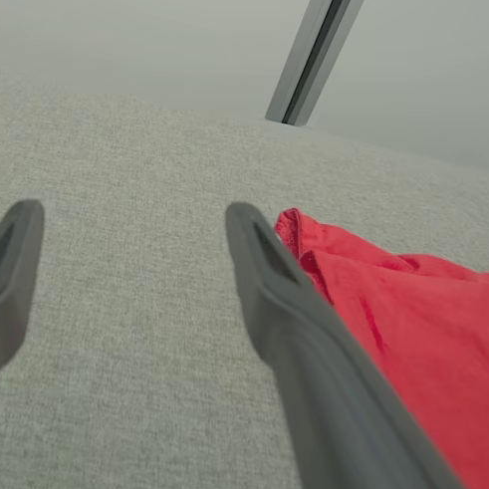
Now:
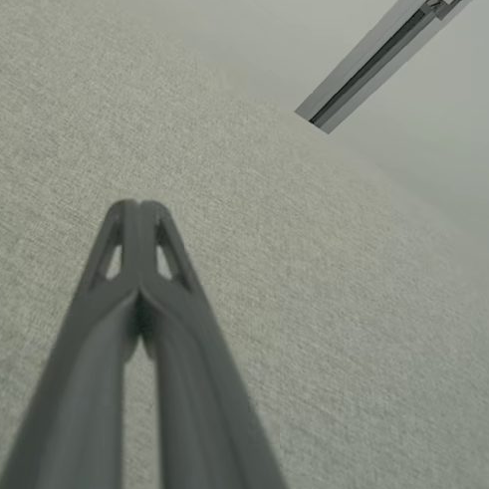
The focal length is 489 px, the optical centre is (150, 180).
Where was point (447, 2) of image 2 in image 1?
out of view
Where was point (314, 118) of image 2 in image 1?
[289, 108]
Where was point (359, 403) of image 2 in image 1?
hidden
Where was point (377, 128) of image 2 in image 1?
[352, 96]
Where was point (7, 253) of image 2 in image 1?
out of view
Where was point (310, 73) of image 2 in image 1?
[266, 70]
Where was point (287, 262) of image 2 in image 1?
hidden
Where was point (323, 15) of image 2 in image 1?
[256, 15]
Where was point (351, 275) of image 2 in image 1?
hidden
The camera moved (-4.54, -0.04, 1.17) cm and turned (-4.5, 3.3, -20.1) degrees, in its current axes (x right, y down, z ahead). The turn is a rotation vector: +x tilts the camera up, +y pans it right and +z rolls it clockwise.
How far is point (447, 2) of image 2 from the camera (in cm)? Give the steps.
Match in image 1: out of view, so can't triangulate
Depth: about 63.3 cm
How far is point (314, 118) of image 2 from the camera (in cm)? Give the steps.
Match in image 1: (289, 108)
Lens distortion: small
Corrected for the turn = (289, 108) rotated by (4.5, -3.3, 20.1) degrees = (284, 118)
Parallax in x = 284 - 314 = -30 px
Pixels from centre = 284 - 150 = 134 px
Depth = (focal length * move right - pixels from centre * move ahead) / parallax = (489 * (-4.54) - 134 * 1.17) / (-30) = (-2220.06 - 156.78) / (-30) = -2376.84 / (-30) = 79.2 cm
